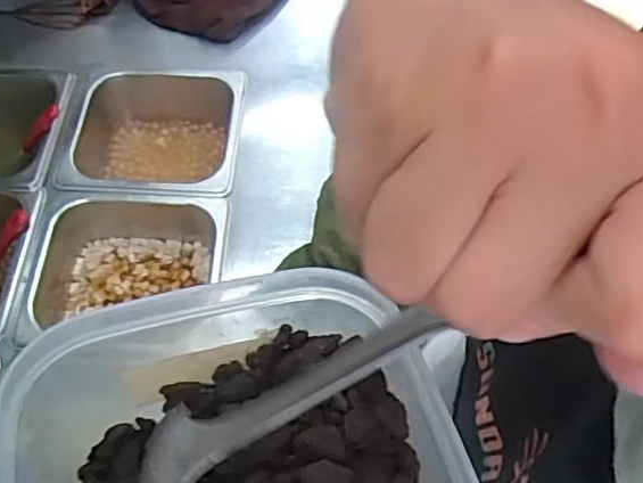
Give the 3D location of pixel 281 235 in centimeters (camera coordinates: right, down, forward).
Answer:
(-3.6, -0.6, 60.6)

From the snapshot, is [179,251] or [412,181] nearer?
[412,181]

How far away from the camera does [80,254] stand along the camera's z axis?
65.9cm

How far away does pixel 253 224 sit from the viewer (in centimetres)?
61.1

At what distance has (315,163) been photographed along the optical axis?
26.01 inches

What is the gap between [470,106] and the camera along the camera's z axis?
0.121m

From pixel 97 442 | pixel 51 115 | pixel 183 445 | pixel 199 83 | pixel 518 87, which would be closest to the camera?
pixel 518 87

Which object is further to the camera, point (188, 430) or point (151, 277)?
point (151, 277)

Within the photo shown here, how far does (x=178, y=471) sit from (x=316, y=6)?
667mm

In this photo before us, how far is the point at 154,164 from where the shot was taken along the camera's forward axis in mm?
727

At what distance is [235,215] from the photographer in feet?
2.027

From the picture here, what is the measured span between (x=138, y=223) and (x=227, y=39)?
230mm

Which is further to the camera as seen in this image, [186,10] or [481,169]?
[186,10]

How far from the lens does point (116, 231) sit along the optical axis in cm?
67.1

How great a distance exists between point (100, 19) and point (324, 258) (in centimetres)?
40.7

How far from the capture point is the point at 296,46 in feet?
2.433

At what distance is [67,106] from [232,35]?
19.2 cm

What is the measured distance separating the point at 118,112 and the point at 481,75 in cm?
67.4

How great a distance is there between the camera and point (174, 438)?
0.625 ft

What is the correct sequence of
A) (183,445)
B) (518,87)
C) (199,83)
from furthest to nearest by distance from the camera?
(199,83) > (183,445) > (518,87)

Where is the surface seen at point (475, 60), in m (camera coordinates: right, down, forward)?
(0.028, -0.033, 0.122)

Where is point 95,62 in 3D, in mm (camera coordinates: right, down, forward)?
(-247, -196, 721)

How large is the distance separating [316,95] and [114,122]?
230mm
